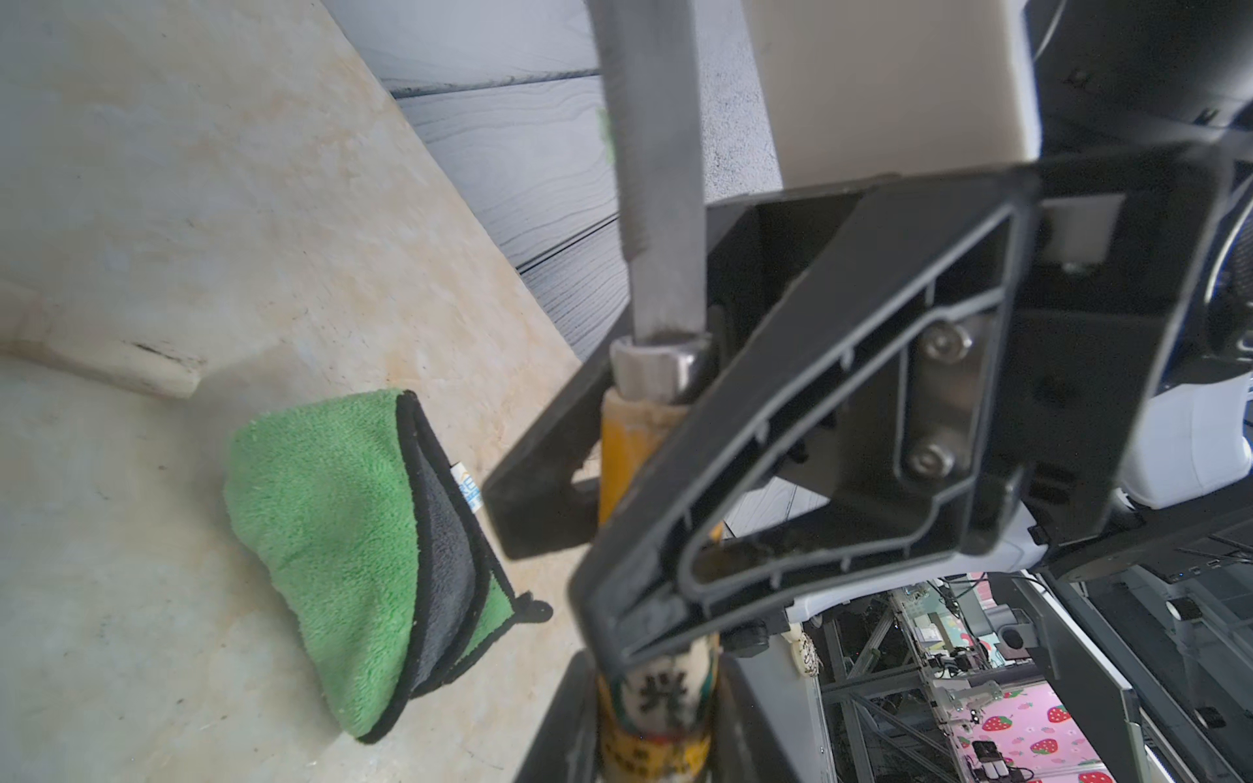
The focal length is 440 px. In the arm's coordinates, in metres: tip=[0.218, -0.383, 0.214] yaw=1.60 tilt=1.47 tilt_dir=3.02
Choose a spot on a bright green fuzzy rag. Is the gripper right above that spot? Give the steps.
Bright green fuzzy rag: at (341, 572)
Spot straight below the gripper: (642, 661)
Error right in the picture ~ -0.021 m
Error up in the picture ~ 0.066 m
Picture right, in the arm's axes = (cos(yaw), sin(yaw)) = (cos(1.60), sin(1.60)) = (-0.029, 1.000)
Picture up, in the arm's axes = (-sin(yaw), cos(yaw)) = (-1.000, -0.029)
Move = error right * picture right + error up * picture up = -0.021 * (-0.029, 1.000) + 0.066 * (-1.000, -0.029) = (-0.065, -0.023) m
New position = tip + move = (0.218, -0.383) + (-0.065, -0.023) = (0.153, -0.406) m
Length of the move = sqrt((-0.065)**2 + (-0.023)**2) = 0.069 m
Lined up (within 0.02 m)? 0.069 >= 0.02, so no
